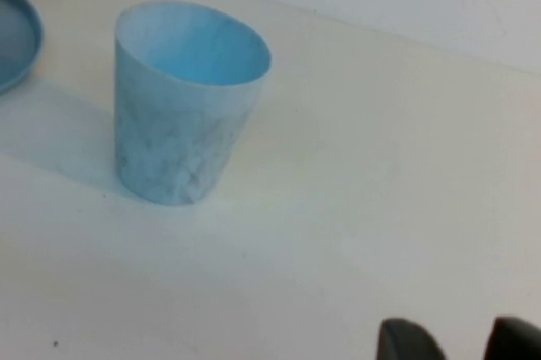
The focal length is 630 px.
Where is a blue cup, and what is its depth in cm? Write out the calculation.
Position in the image: (192, 66)
Opposite edges: (190, 202), (194, 4)
Apparent size = √((194 - 190)² + (202 - 4)²) = 198 px
Real size ≈ 10.9 cm
Distance from the camera = focal length · real size / apparent size = 630 · 10.9 / 198 = 34.7 cm
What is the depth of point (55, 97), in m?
0.400
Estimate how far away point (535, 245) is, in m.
0.410
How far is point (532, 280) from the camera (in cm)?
38.5
